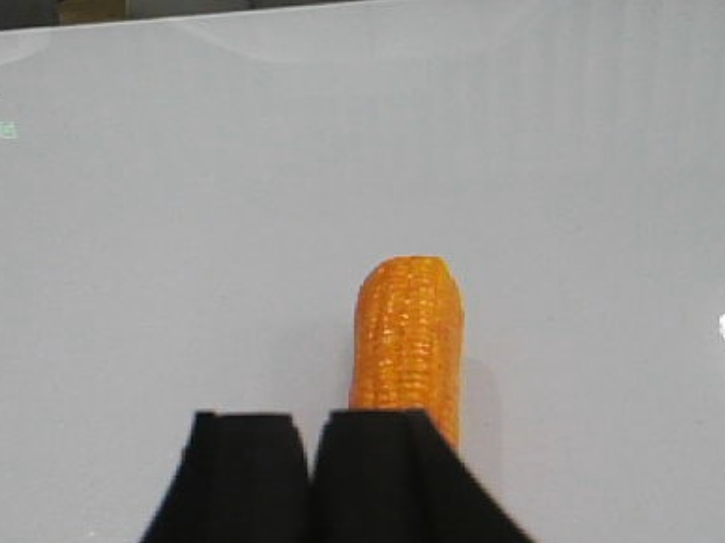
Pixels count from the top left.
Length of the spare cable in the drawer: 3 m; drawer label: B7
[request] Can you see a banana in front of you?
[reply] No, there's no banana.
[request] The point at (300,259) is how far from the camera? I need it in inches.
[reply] 18.8 in.
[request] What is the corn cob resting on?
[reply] The corn cob is resting on a smooth, pale grey surface.
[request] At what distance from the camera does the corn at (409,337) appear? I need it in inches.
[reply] 13.6 in.
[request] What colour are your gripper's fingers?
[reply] Black
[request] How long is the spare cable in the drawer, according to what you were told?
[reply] 3 m
